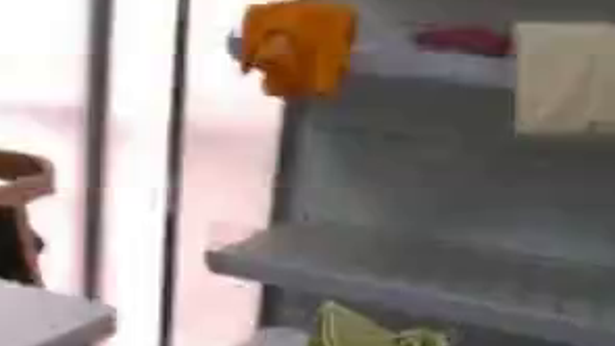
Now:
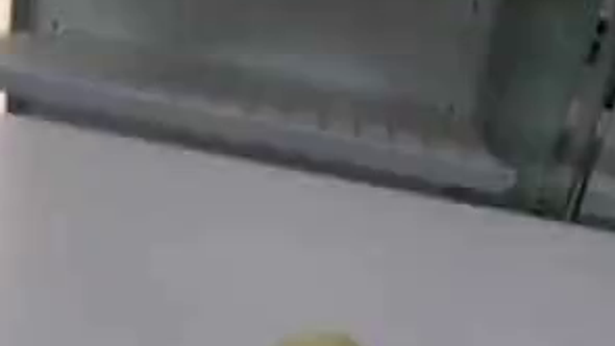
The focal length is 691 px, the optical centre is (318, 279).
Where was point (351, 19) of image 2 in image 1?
[584, 199]
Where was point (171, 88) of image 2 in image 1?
[413, 276]
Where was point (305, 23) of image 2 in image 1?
[537, 205]
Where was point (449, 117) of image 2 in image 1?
out of view
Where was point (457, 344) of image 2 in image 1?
out of view
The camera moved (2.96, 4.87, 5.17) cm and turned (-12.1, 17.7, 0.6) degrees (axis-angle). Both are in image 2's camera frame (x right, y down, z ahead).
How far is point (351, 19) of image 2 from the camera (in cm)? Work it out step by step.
Same point in image 1: (584, 199)
Lens distortion: small
Corrected for the turn = (584, 199) rotated by (12.1, -17.7, -0.6) degrees = (363, 53)
Parallax in y = 53 - 19 = 34 px
Pixels from centre = 53 - 279 = -226 px
Depth = (focal length · move down - pixels from centre · move ahead) / parallax = (691 · 4.87 - (-226) · 5.17) / 34 = (3365.17 - (-1168.42)) / 34 = 4533.59 / 34 = 133.3 cm
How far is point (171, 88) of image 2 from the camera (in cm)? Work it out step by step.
Same point in image 1: (413, 276)
Lens distortion: small
Corrected for the turn = (413, 276) rotated by (12.1, -17.7, -0.6) degrees = (196, 126)
Parallax in y = 126 - 88 = 38 px
Pixels from centre = 126 - 279 = -153 px
Depth = (focal length · move down - pixels from centre · move ahead) / parallax = (691 · 4.87 - (-153) · 5.17) / 38 = (3365.17 - (-791.01)) / 38 = 4156.18 / 38 = 109.4 cm
